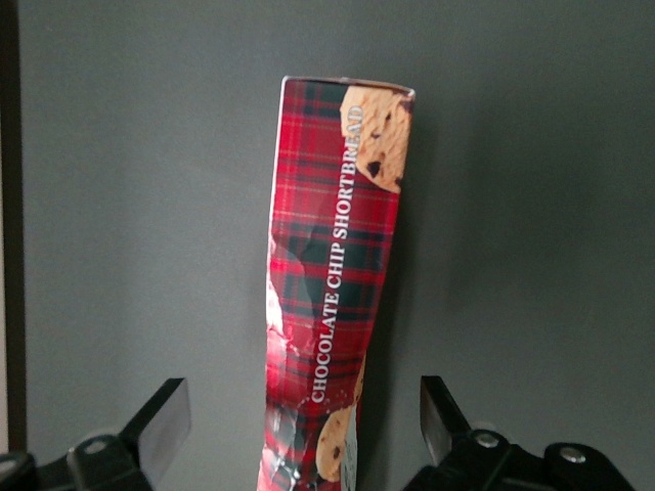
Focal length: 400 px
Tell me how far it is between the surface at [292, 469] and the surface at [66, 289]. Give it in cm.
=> 15.9 cm
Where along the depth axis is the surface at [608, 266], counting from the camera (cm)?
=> 20.5 cm
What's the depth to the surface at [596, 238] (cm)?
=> 20.3 cm
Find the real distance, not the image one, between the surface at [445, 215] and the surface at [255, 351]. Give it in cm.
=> 12.5 cm
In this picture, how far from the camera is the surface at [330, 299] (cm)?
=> 13.1 cm
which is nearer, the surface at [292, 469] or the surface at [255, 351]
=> the surface at [292, 469]
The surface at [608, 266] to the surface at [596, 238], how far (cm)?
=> 1.6 cm
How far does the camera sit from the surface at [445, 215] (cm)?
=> 20.4 cm
